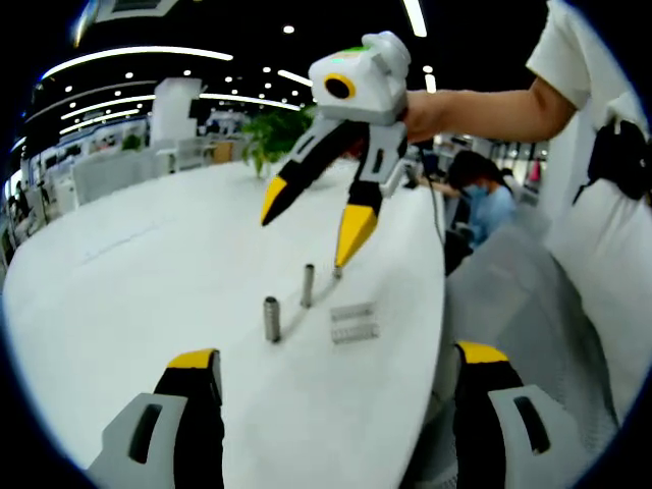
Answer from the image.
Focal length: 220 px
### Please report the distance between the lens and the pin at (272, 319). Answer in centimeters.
18.7 centimeters

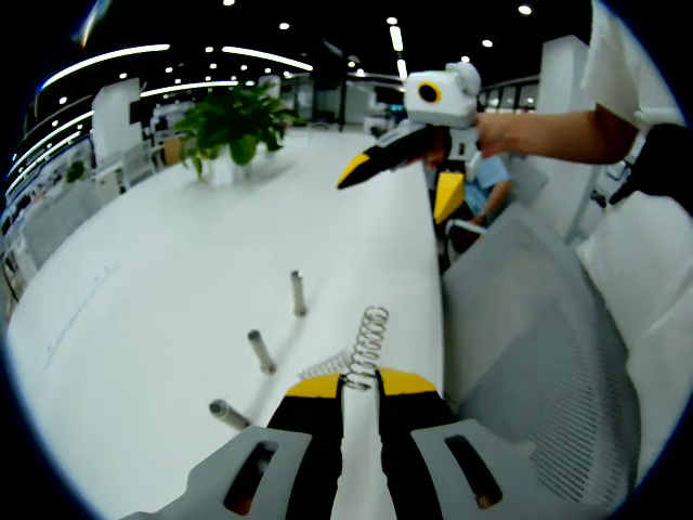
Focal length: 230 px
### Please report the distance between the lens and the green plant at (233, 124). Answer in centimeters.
44.1 centimeters

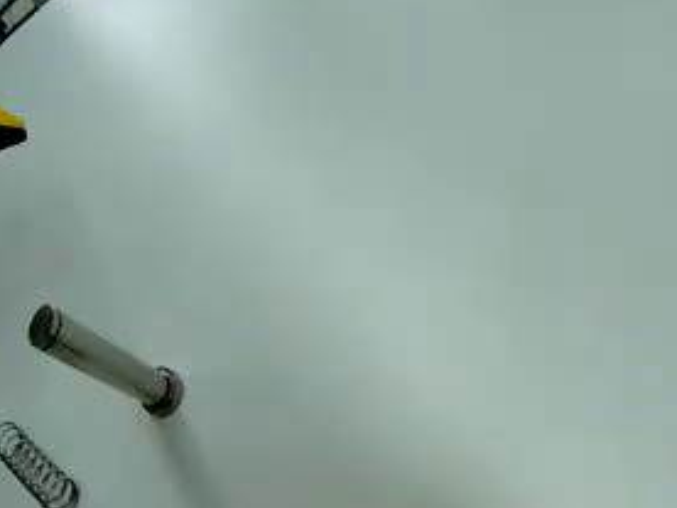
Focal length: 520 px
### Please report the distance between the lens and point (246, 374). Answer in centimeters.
16.3 centimeters

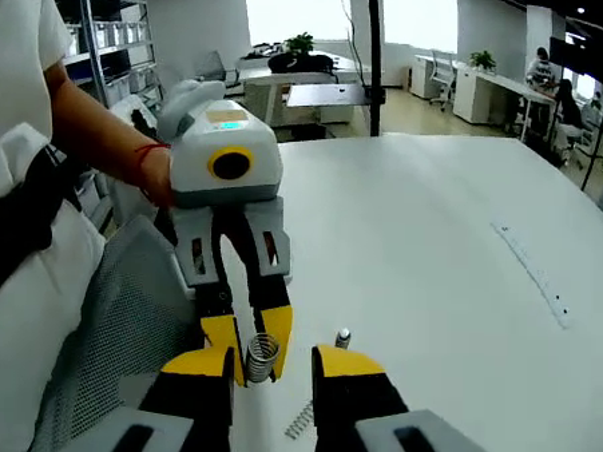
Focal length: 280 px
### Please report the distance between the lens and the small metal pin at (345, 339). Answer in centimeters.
29.4 centimeters

